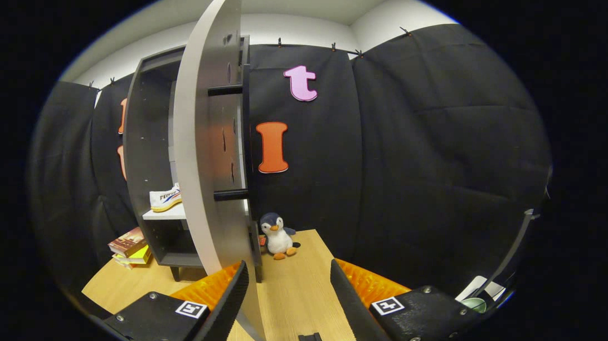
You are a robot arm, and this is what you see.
(1) Which of these is closer to the viewer: the dark shoe cabinet at <147, 147> or the plush penguin at <278, 235>?
[A] the plush penguin
[B] the dark shoe cabinet
Solution: B
(2) Along the viewing direction, how far away is the spot at pixel <268, 194>?
[A] 81.2 inches
[B] 18.5 inches
[C] 38.8 inches
[D] 170.0 inches
Solution: C
(3) Work out whether the white shelf at <169, 215> or the spot at pixel <259, 138> is the more distant one.
[A] the white shelf at <169, 215>
[B] the spot at pixel <259, 138>
Solution: B
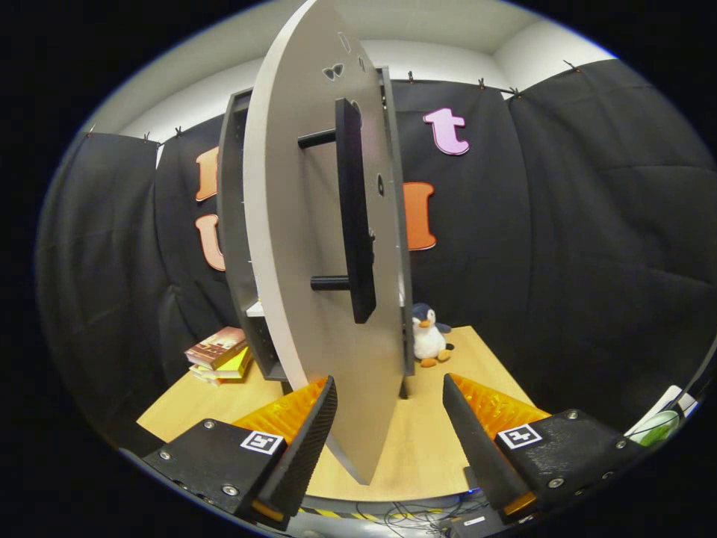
(4) Which of these is closer to the viewer: the grey shoe cabinet at <236, 246> or the penguin toy at <429, 337>?
[A] the penguin toy
[B] the grey shoe cabinet
Solution: B
(5) Along the viewing direction, how far away is the desk at <426, 447>?
[A] 27.4 inches
[B] 14.8 inches
[C] 8.0 inches
[D] 50.8 inches
Solution: B
(6) Work out whether the spot at pixel <448, 430> or the spot at pixel <181, 296> is the more distant one.
[A] the spot at pixel <181, 296>
[B] the spot at pixel <448, 430>
Solution: A
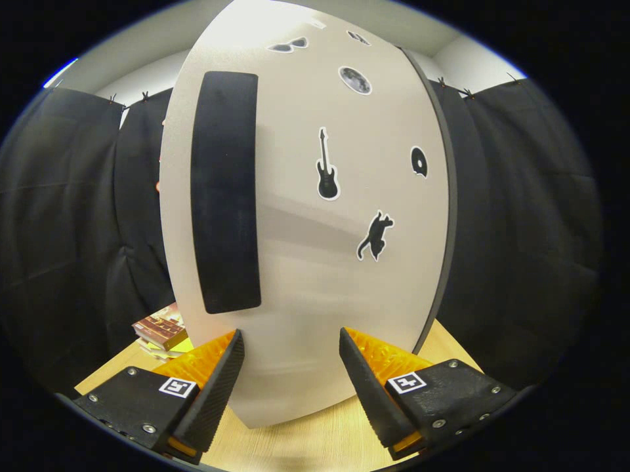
(7) Which of these is closer to the viewer: the spot at pixel <137, 271> or the spot at pixel <379, 358>?
[A] the spot at pixel <379, 358>
[B] the spot at pixel <137, 271>
Solution: A
(8) Along the viewing direction, how far away is the spot at pixel <378, 360>?
[A] 3.7 inches
[B] 2.4 inches
Solution: A
(9) Work out whether the spot at pixel <394, 384> or the spot at pixel <459, 185> is the more distant one.
[A] the spot at pixel <459, 185>
[B] the spot at pixel <394, 384>
Solution: A
